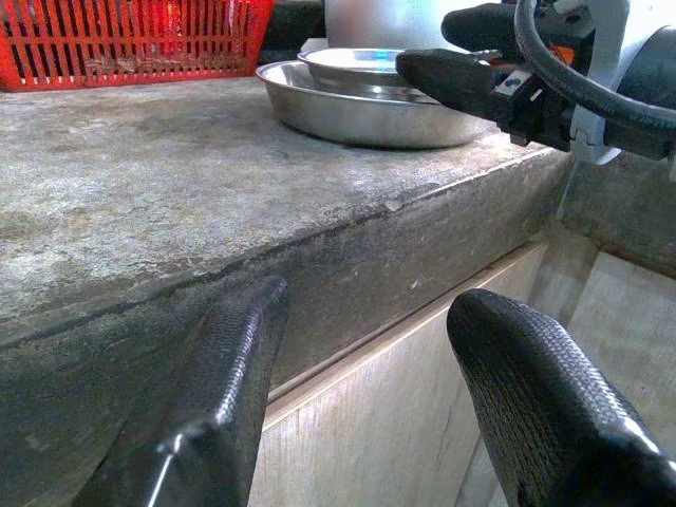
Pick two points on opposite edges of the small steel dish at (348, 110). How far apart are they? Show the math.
True span: about 13.4 cm
Edges: (265, 85), (457, 144)
Span in pixels = sqrt((457 - 265)^2 + (144 - 85)^2) = 201 px
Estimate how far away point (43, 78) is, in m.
0.38
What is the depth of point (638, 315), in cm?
37.5
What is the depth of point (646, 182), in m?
0.32
